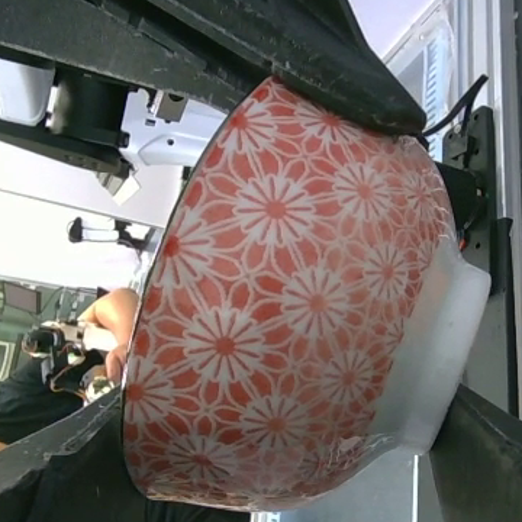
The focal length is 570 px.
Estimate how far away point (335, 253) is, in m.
0.103
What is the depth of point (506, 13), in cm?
57.8
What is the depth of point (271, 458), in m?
0.110
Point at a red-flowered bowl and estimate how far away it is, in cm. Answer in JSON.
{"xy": [312, 308], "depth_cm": 10.2}
